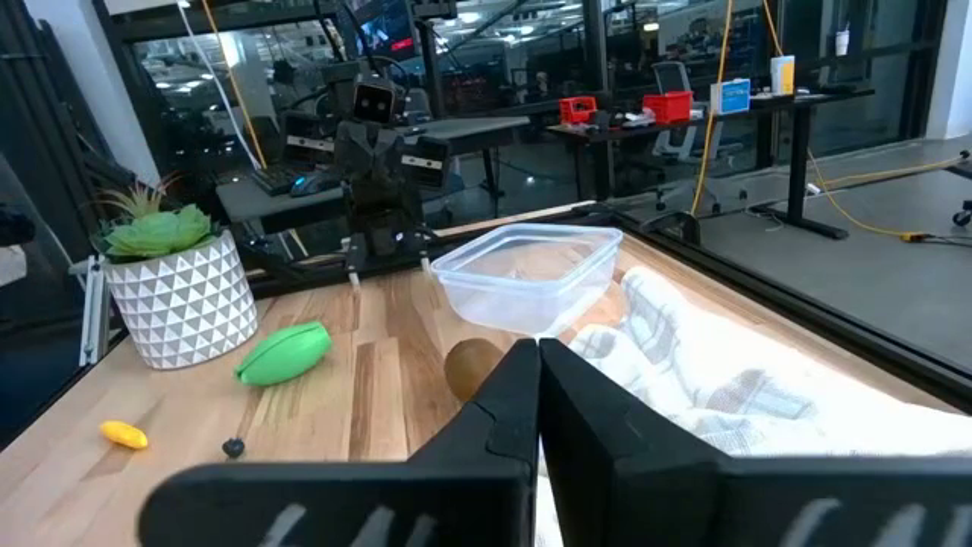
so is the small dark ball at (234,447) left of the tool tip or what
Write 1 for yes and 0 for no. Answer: 1
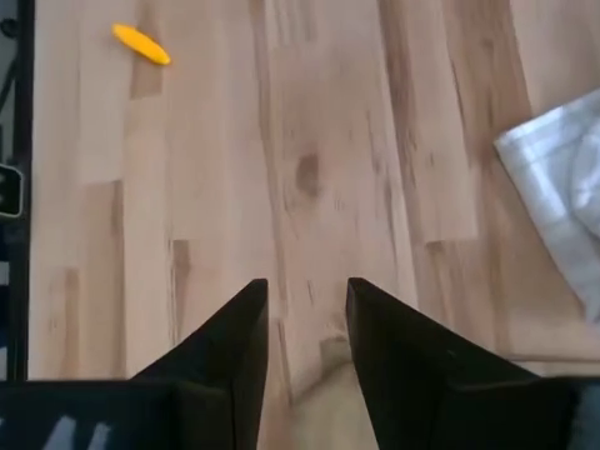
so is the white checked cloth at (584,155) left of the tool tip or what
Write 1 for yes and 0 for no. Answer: 0
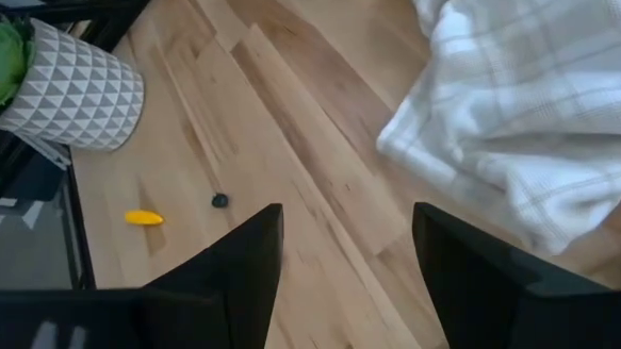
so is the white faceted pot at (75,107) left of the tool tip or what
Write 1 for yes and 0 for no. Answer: 1
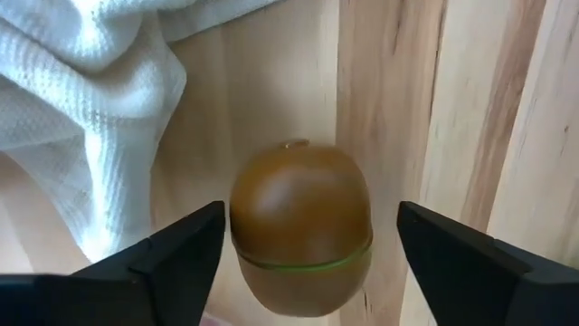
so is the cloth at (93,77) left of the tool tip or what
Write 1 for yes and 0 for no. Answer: 1
